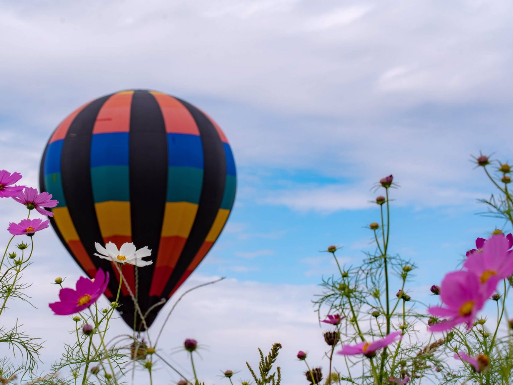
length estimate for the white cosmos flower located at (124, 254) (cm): 6.0
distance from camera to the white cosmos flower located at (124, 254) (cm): 110.4
